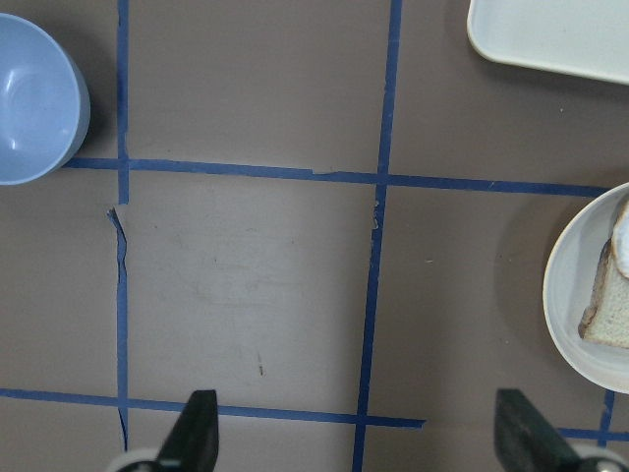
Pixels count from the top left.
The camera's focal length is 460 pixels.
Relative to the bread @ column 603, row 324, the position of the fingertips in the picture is lower.
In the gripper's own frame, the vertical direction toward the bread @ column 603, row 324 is down.
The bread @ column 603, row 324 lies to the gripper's right.
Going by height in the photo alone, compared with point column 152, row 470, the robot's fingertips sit higher.
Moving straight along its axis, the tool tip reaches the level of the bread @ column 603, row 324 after 25.3 centimetres.
